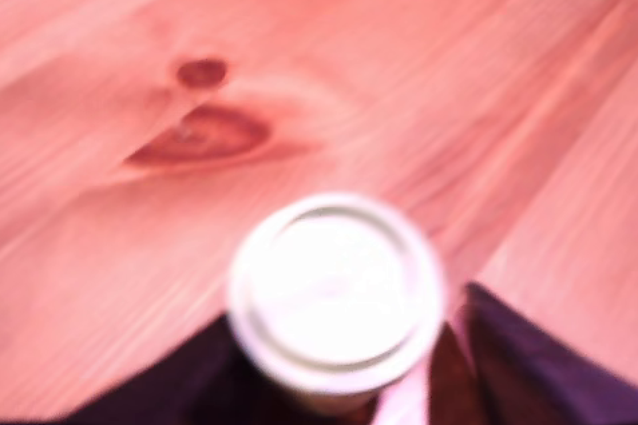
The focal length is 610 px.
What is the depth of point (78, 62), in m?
0.19
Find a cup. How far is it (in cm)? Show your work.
Location: (337, 288)
Endpoints: (252, 362), (417, 230)
Apparent span = sqrt((417 - 252)^2 + (362 - 230)^2) = 211 px
Actual span ≈ 3.6 cm
Distance from the camera = focal length * actual span / apparent span = 610 * 3.6 / 211 = 10.4 cm
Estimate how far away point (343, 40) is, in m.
0.20
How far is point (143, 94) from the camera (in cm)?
18.2
